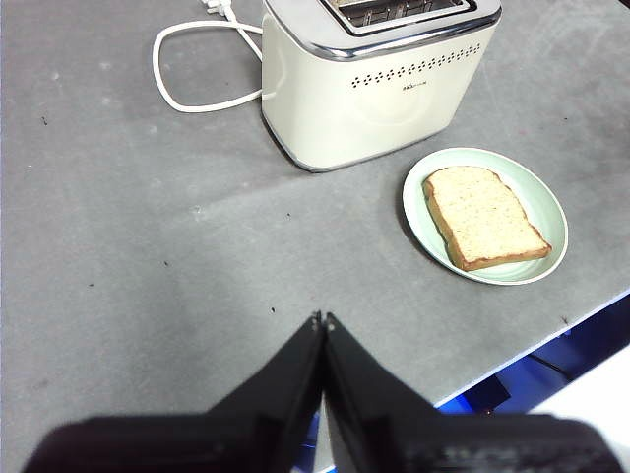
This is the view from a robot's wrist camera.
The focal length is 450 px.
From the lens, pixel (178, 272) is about 47.2 centimeters away.
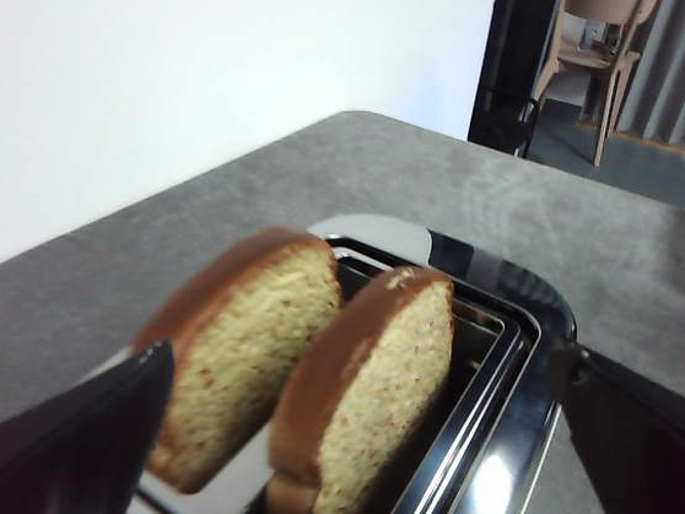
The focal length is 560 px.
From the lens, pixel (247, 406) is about 22.2 centimeters away.
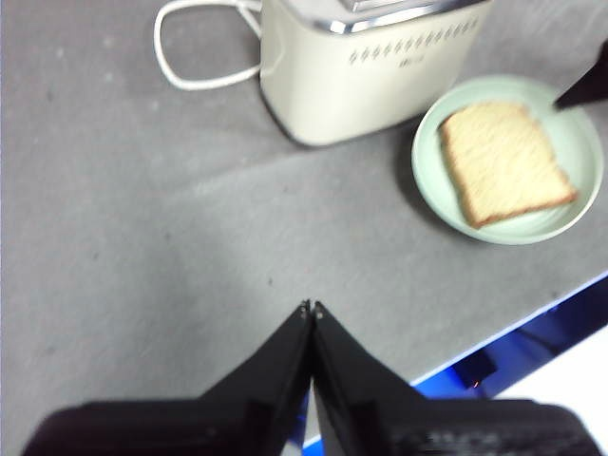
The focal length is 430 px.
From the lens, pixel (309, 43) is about 42.2 centimeters away.
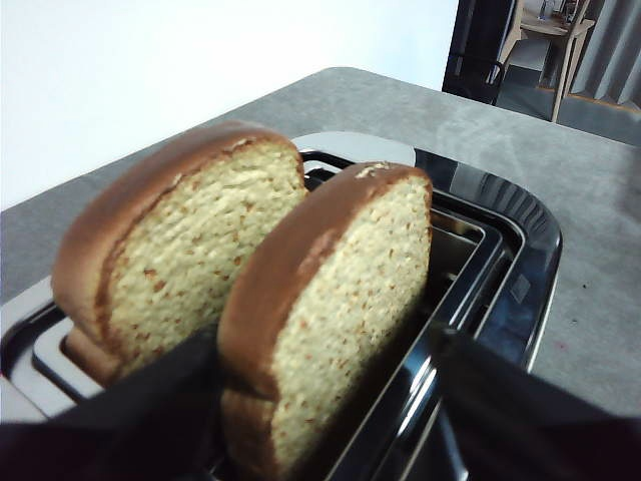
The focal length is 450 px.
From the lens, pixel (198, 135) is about 16.6 centimeters away.
